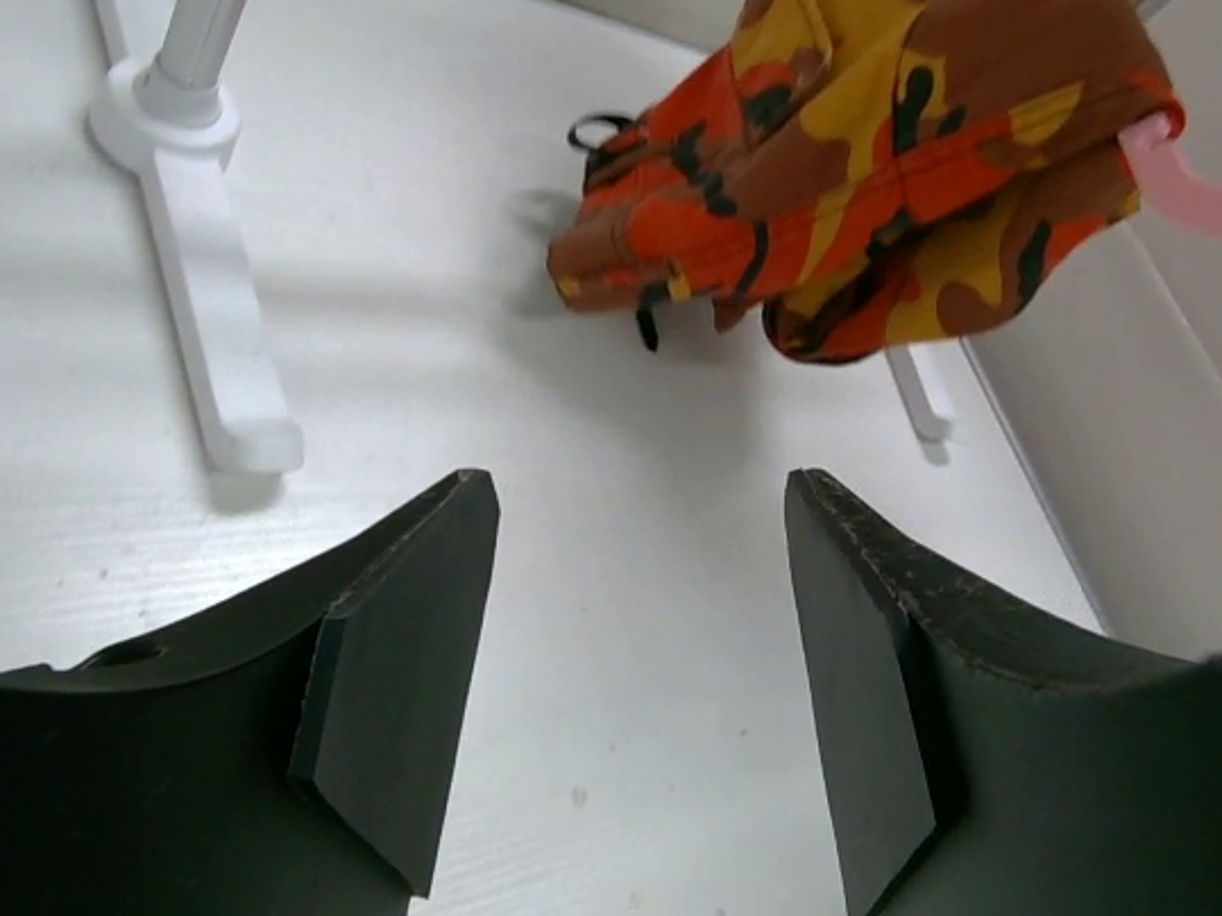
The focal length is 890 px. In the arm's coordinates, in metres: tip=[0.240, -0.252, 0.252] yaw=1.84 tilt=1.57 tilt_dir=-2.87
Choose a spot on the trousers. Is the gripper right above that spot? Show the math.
Trousers: pixel (889, 103)
Going straight down, the gripper lands at: (271, 800)
Gap right in the picture ≈ 0.133 m
Gap up in the picture ≈ 0.250 m
Picture right, in the arm's axes = (cos(yaw), sin(yaw)) = (cos(1.84), sin(1.84)) = (-0.266, 0.964)
Picture up, in the arm's axes = (-sin(yaw), cos(yaw)) = (-0.964, -0.266)
Move = gap right × picture right + gap up × picture up = 0.133 × (-0.266, 0.964) + 0.250 × (-0.964, -0.266) = (-0.276, 0.062) m
Goal = tip + move = (0.240, -0.252) + (-0.276, 0.062) = (-0.036, -0.190) m
Length of the move = √((-0.276)² + 0.062²) = 0.283 m
Lined up (within 0.02 m)? 0.283 ≥ 0.02, so no
